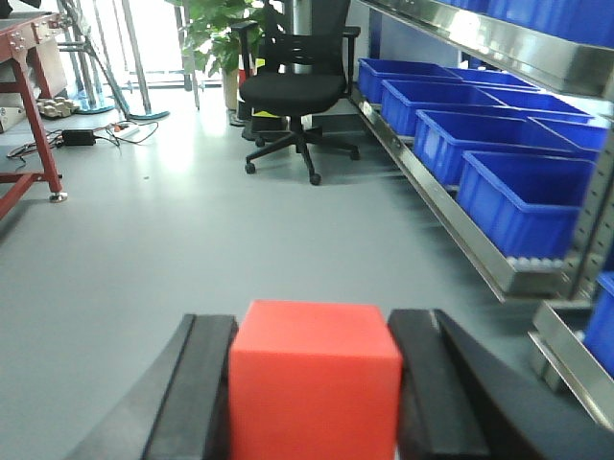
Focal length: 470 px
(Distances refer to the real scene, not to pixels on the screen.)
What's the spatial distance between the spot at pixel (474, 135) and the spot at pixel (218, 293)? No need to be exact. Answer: Around 4 ft, point to point.
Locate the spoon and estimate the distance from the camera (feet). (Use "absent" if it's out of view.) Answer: absent
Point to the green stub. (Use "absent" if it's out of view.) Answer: absent
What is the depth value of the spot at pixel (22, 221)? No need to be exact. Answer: The depth is 7 ft.
